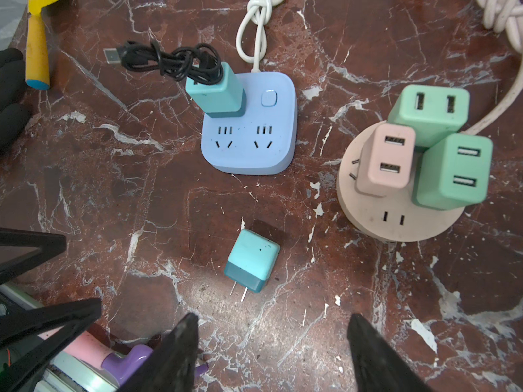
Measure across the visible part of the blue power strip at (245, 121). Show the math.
Real size ~ 10.0 cm
Endpoints: (203, 120), (296, 124)
Size in pixels = sqrt((296 - 203)**2 + (124 - 120)**2) = 93 px
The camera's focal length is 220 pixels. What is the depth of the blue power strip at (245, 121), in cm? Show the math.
Depth = focal length * real size / size in pixels = 220 * 10.0 / 93 = 23.7 cm
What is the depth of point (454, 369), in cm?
18.2
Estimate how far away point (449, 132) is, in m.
0.150
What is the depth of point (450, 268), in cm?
19.3
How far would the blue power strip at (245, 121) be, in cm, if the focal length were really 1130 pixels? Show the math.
Depth = focal length * real size / size in pixels = 1130 * 10.0 / 93 = 121.5 cm
